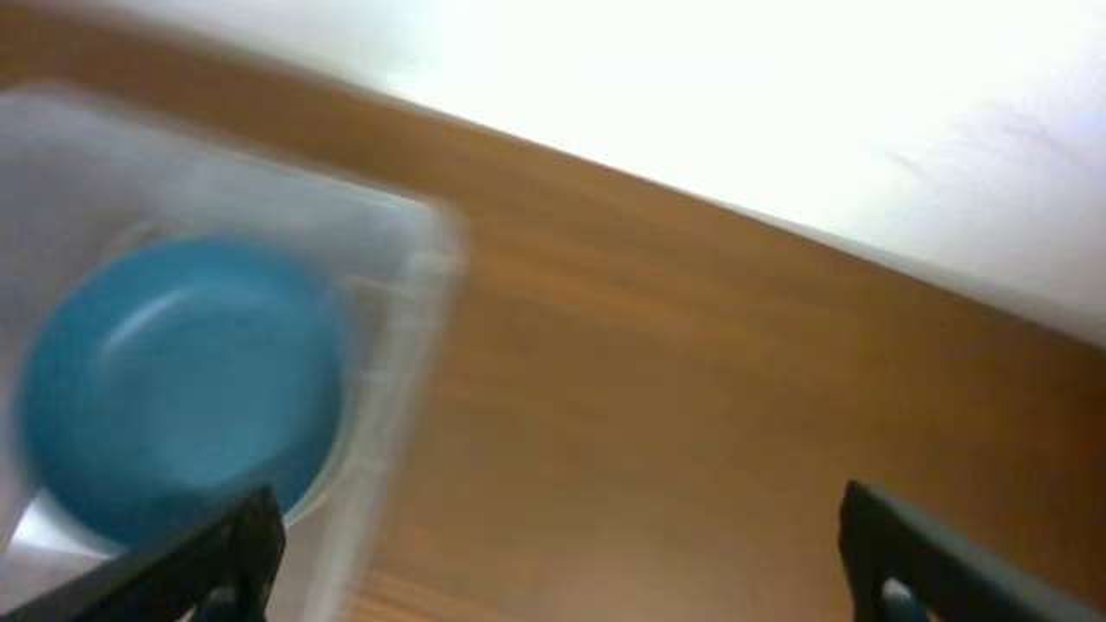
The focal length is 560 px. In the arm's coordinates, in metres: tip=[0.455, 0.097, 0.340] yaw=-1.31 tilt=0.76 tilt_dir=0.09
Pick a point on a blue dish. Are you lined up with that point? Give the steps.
Blue dish: at (178, 403)
Where the gripper would land if lowered straight down: (473, 498)
Gap right in the picture ≈ -0.208 m
Gap up in the picture ≈ 0.060 m
Picture right, in the arm's axes = (cos(yaw), sin(yaw)) = (cos(-1.31), sin(-1.31)) = (0.258, -0.966)
Picture up, in the arm's axes = (-sin(yaw), cos(yaw)) = (0.966, 0.258)
Move = gap right · picture right + gap up · picture up = -0.208 · (0.258, -0.966) + 0.060 · (0.966, 0.258) = (0.004, 0.216) m
New position = tip + move = (0.455, 0.097) + (0.004, 0.216) = (0.459, 0.313) m
Distance to move = √(0.004² + 0.216²) = 0.216 m
Lined up (within 0.02 m)? 0.216 ≥ 0.02, so no
